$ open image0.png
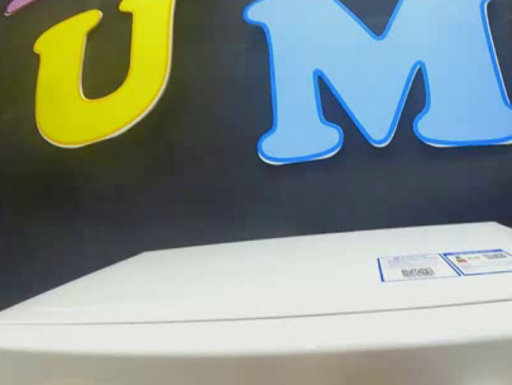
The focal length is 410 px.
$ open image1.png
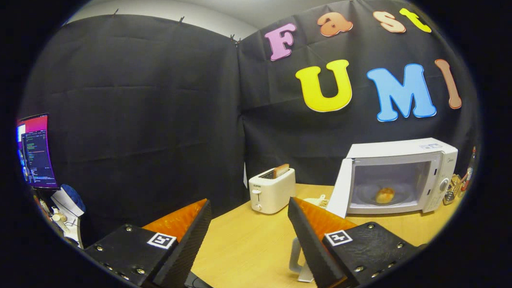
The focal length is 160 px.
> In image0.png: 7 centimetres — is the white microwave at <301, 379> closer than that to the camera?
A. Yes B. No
B.
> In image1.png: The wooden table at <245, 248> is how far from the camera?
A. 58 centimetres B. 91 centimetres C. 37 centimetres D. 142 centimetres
C.
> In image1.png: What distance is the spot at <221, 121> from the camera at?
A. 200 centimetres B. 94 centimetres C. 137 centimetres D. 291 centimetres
B.
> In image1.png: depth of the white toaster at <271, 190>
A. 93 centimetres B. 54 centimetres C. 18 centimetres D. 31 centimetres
B.
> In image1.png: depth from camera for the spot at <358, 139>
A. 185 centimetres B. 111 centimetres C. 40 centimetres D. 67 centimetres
D.
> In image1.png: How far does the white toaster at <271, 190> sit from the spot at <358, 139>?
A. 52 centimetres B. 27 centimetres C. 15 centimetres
A.
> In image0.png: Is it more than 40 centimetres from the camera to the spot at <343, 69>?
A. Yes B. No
A.
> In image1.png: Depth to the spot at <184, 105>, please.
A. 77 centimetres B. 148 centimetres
A.
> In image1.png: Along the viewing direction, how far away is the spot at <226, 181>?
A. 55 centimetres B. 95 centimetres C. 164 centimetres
B.
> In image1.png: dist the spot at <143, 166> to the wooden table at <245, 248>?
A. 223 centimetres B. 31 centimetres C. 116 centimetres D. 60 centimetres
D.
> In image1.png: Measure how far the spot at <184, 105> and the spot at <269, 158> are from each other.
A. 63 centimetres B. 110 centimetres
A.
